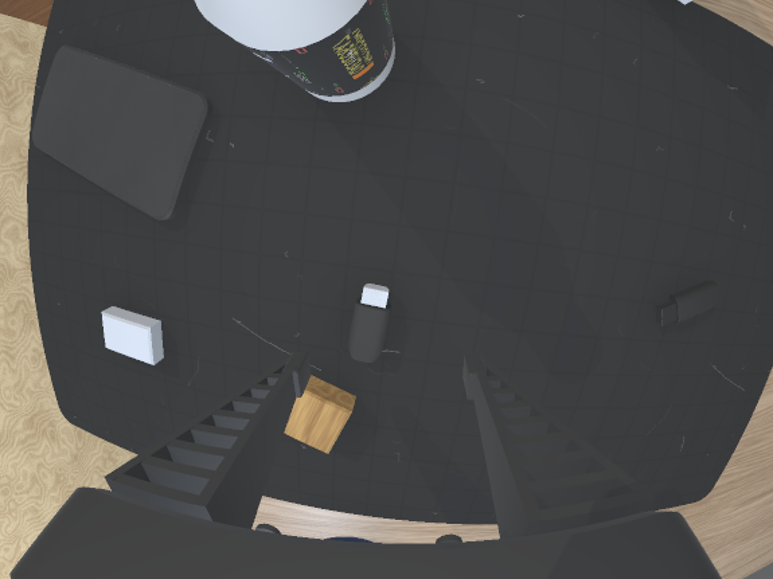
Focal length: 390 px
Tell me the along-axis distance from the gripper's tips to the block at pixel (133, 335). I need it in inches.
1.4
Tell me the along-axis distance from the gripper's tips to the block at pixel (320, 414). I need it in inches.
1.0
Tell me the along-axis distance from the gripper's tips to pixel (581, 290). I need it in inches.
1.8
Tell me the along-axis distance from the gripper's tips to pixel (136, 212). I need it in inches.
2.1
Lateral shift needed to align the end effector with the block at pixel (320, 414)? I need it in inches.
left by 1.5
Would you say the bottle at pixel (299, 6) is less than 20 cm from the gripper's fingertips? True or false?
true
